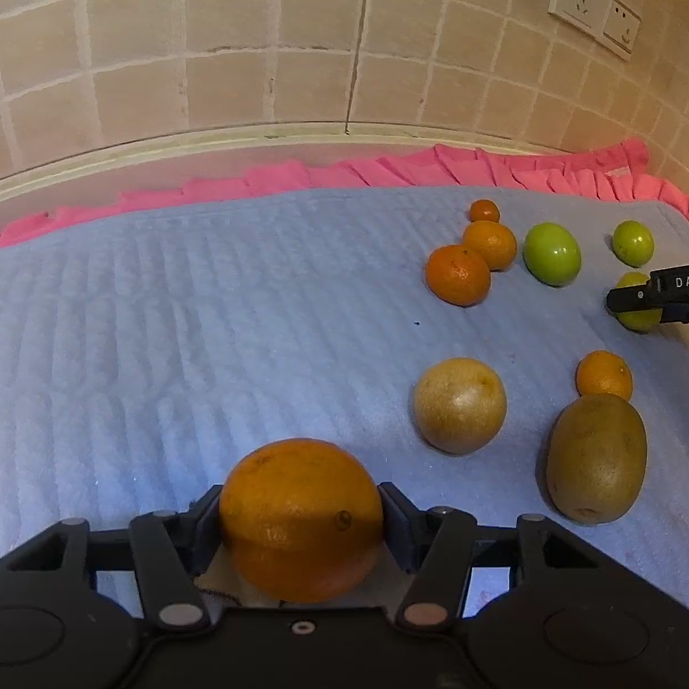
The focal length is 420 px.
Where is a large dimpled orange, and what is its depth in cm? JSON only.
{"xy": [301, 519], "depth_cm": 11.1}
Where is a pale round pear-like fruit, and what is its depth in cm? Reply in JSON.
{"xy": [459, 405], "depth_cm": 16.7}
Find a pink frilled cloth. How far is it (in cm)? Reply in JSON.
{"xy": [273, 174], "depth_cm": 30.3}
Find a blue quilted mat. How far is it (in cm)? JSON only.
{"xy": [133, 348], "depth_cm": 20.0}
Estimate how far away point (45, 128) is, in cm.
24.1
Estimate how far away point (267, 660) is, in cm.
4.9
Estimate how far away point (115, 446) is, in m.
0.170
